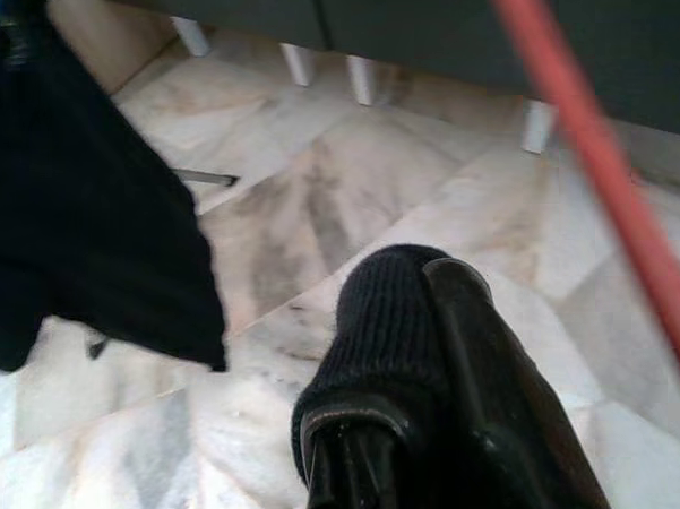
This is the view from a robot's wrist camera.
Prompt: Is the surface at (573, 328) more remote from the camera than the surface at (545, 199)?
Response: No.

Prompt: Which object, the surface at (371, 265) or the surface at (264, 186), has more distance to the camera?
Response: surface at (264, 186)

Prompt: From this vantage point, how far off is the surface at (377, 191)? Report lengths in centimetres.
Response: 94.1

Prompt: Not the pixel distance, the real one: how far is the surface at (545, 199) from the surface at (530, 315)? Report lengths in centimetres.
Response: 23.1

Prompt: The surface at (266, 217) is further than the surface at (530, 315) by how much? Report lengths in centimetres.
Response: 23.5

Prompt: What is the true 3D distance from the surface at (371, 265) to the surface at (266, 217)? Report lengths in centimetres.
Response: 91.5

